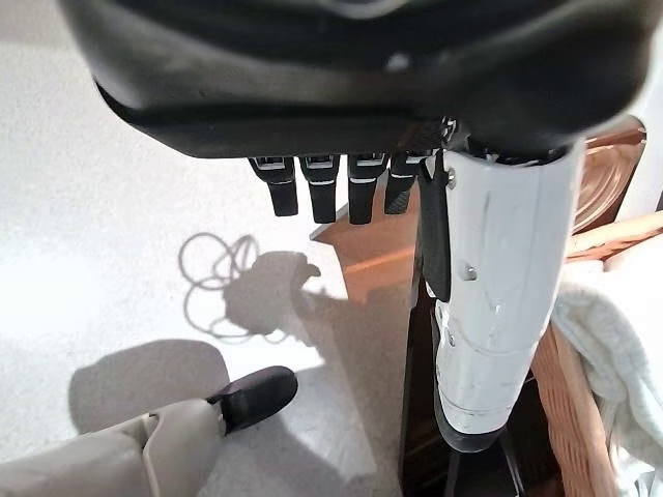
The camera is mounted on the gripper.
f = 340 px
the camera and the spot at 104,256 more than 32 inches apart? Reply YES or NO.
NO
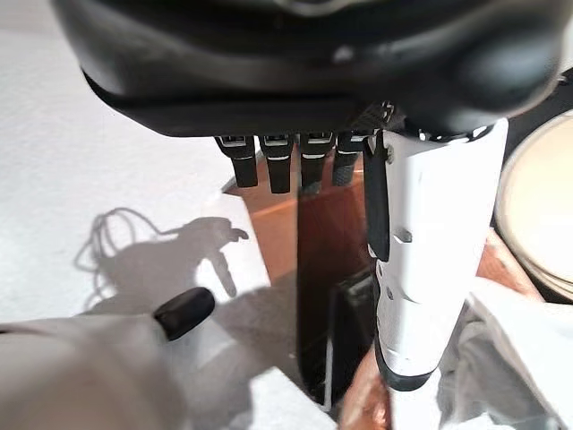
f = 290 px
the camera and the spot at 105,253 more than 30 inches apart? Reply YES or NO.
NO
